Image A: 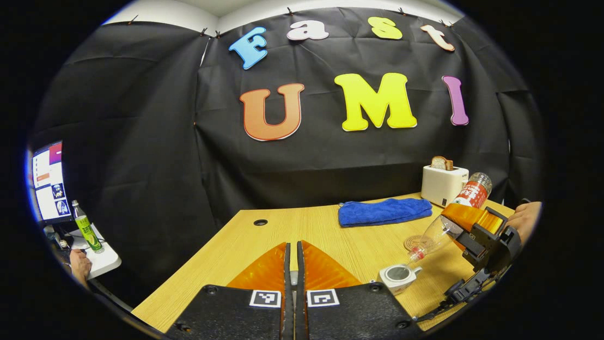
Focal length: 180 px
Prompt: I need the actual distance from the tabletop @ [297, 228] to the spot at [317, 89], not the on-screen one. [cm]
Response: Approx. 63.4 centimetres

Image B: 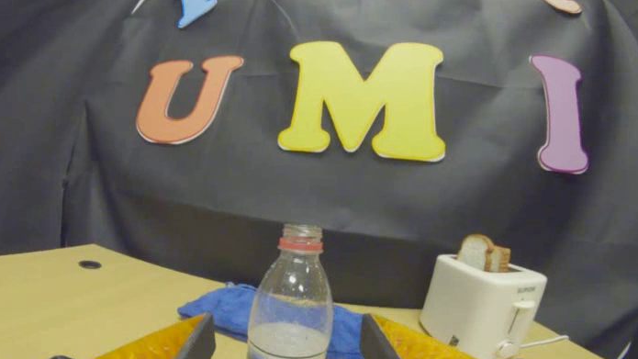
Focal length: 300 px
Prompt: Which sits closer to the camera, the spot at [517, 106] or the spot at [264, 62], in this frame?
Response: The spot at [517, 106]

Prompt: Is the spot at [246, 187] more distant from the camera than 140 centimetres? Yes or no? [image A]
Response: No

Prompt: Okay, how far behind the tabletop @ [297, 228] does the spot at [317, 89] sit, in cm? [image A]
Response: Approx. 13.3 centimetres

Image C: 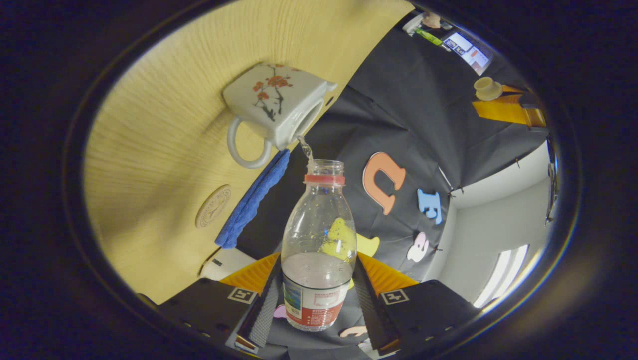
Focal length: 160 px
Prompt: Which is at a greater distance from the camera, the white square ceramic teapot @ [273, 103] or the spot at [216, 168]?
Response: The spot at [216, 168]

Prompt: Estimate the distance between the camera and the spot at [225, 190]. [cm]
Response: Approx. 25.9 centimetres

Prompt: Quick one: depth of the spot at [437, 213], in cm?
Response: Approx. 108.3 centimetres

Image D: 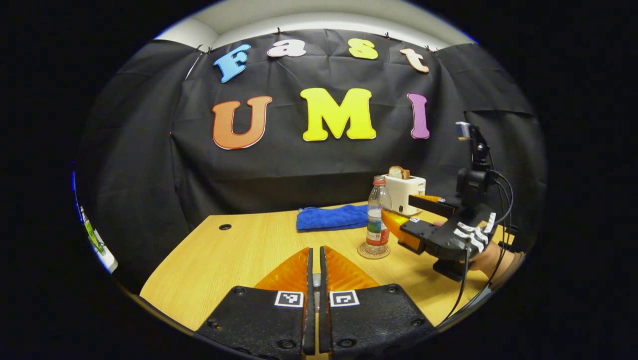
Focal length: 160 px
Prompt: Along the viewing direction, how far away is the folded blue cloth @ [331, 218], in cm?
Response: Approx. 55.1 centimetres

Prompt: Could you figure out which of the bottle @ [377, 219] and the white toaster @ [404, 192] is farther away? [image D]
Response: The white toaster

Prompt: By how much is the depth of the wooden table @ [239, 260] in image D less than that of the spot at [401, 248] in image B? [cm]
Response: 22.8 centimetres

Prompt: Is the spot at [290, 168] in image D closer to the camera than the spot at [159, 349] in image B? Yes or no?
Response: No

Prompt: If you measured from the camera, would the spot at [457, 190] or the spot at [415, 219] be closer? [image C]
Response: The spot at [415, 219]

